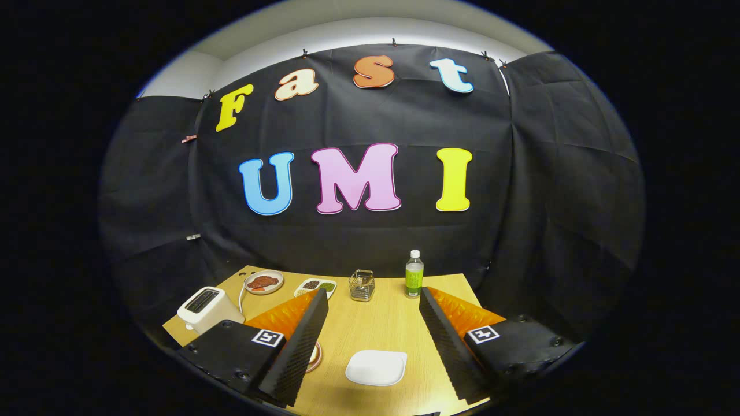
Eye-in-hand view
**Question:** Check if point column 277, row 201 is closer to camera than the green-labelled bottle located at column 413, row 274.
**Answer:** no

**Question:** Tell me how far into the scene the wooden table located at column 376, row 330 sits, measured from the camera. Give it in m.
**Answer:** 0.469 metres

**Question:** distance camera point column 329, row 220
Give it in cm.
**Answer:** 81.9 centimetres

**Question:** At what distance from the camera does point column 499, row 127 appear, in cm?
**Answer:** 69.5 centimetres

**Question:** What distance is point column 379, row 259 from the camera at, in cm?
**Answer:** 85.3 centimetres

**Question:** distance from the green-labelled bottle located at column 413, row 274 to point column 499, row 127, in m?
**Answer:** 0.882 metres

